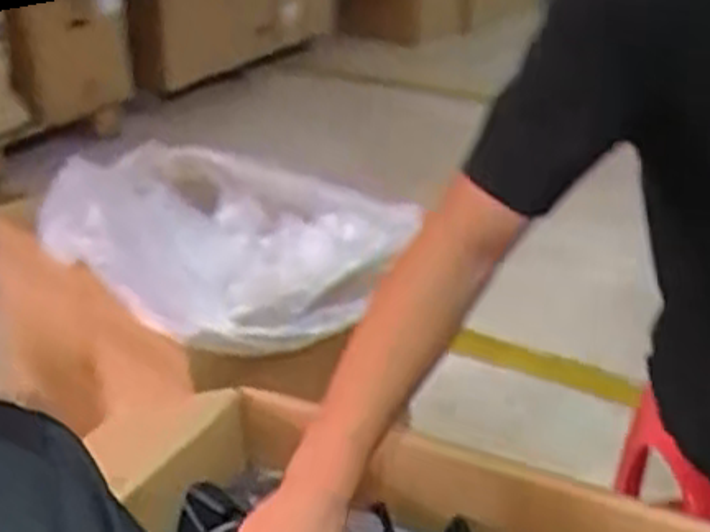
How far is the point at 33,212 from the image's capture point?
3.845ft

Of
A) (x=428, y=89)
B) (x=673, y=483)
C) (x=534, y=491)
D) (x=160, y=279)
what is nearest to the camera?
(x=534, y=491)

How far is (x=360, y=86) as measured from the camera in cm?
208.5

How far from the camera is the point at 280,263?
1095 mm

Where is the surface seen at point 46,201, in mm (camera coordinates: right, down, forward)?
(-347, -73, 1142)

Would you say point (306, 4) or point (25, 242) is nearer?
point (25, 242)

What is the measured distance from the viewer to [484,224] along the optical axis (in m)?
0.77

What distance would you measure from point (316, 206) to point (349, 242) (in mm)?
73

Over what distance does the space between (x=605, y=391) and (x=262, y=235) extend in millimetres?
781

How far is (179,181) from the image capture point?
1294 millimetres

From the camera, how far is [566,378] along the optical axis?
5.590 feet

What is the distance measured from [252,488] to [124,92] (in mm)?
1336

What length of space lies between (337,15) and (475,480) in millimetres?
1634

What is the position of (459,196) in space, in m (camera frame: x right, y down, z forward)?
(0.081, -0.055, 0.775)

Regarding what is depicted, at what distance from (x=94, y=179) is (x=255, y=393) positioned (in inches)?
16.34

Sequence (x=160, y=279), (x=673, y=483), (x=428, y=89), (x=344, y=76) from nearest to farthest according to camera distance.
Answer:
(x=160, y=279), (x=673, y=483), (x=428, y=89), (x=344, y=76)

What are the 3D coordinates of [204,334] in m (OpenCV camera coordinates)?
(-0.143, 0.065, 0.960)

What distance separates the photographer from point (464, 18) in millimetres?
2317

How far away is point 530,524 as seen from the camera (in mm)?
819

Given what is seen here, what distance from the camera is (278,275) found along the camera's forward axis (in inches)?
41.61

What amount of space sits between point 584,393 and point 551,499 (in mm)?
915

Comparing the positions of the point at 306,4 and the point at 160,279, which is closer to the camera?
the point at 160,279
